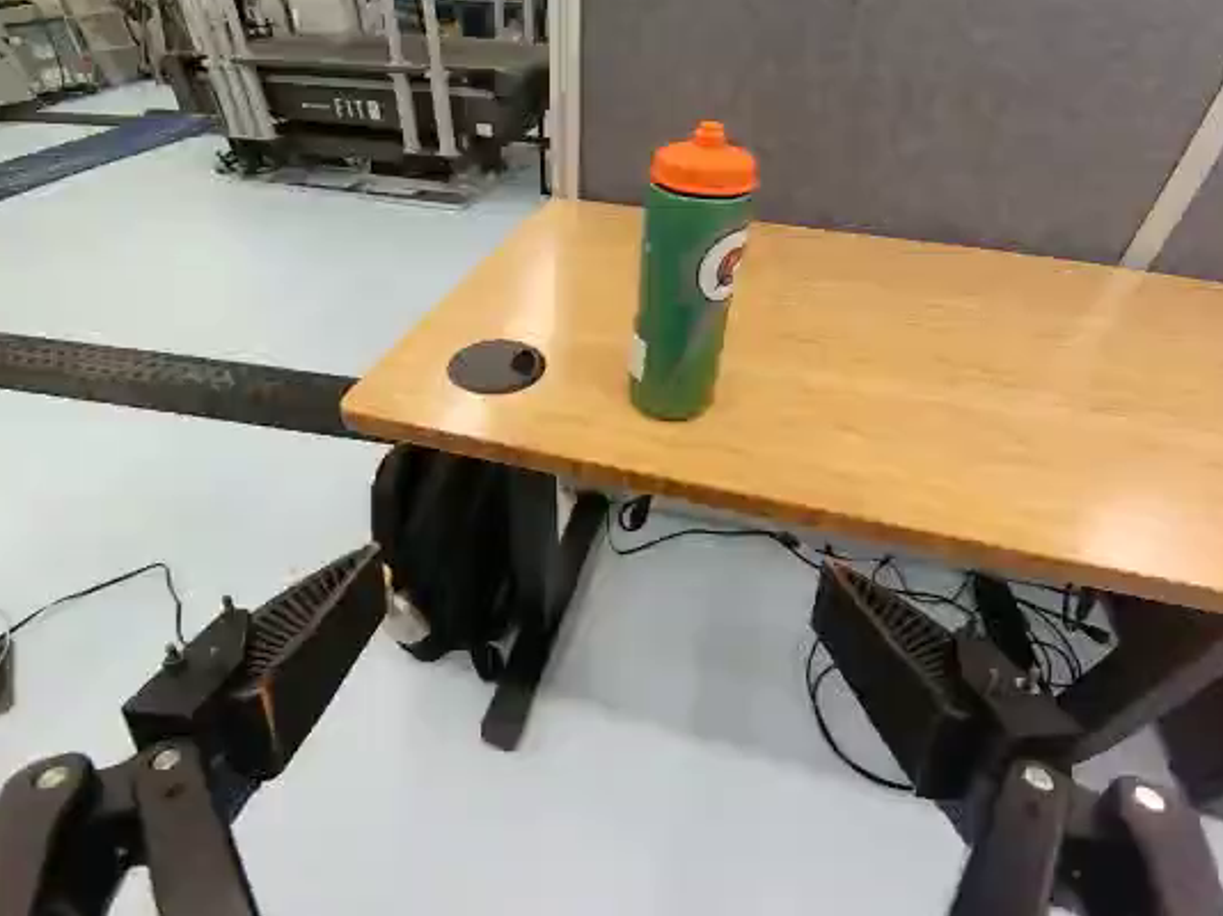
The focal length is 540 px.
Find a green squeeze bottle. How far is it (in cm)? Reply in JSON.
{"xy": [681, 319], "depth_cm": 39.0}
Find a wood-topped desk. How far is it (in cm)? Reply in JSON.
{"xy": [967, 378], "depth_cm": 50.6}
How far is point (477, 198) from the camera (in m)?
2.874
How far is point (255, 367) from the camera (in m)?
1.642
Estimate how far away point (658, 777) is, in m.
0.859
